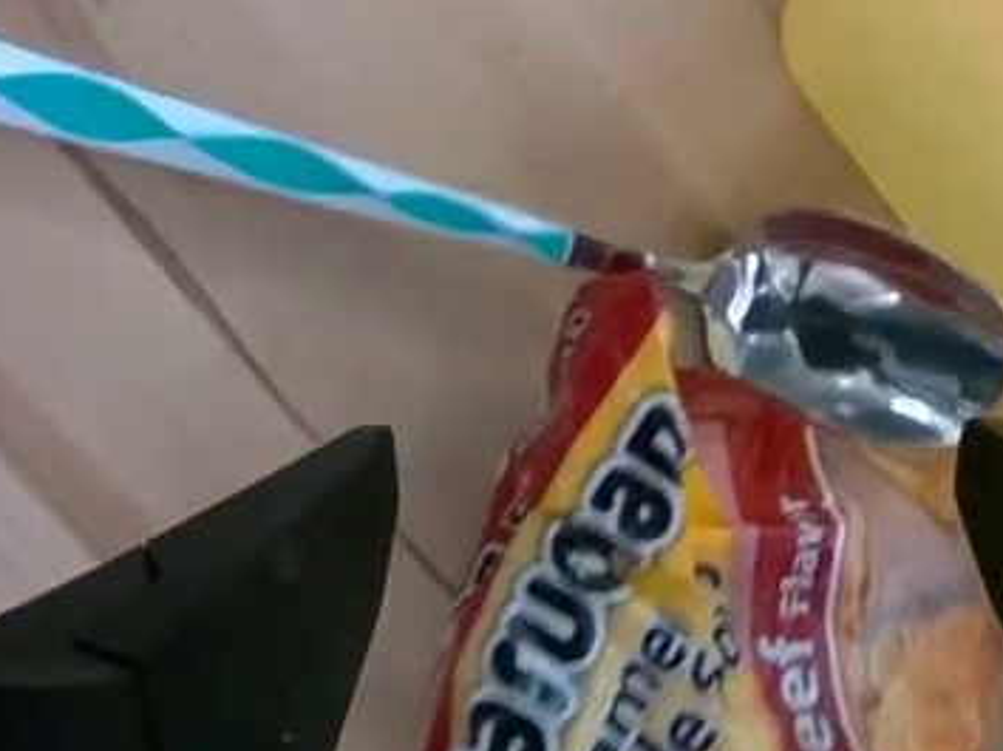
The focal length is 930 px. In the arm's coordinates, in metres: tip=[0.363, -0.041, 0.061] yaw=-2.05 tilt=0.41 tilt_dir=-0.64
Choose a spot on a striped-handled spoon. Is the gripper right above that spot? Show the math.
Striped-handled spoon: pixel (279, 171)
Going straight down, the gripper lands at: (677, 455)
Gap right in the picture ≈ -0.065 m
Gap up in the picture ≈ 0.046 m
Picture right, in the arm's axes = (cos(yaw), sin(yaw)) = (cos(-2.05), sin(-2.05)) = (-0.461, -0.887)
Picture up, in the arm's axes = (-sin(yaw), cos(yaw)) = (0.887, -0.461)
Move = gap right × picture right + gap up × picture up = -0.065 × (-0.461, -0.887) + 0.046 × (0.887, -0.461) = (0.071, 0.036) m
Target = tip + move = (0.363, -0.041) + (0.071, 0.036) = (0.434, -0.005) m
Length of the move = √(0.071² + 0.036²) = 0.080 m
Lined up (within 0.02 m)? 0.080 ≥ 0.02, so no
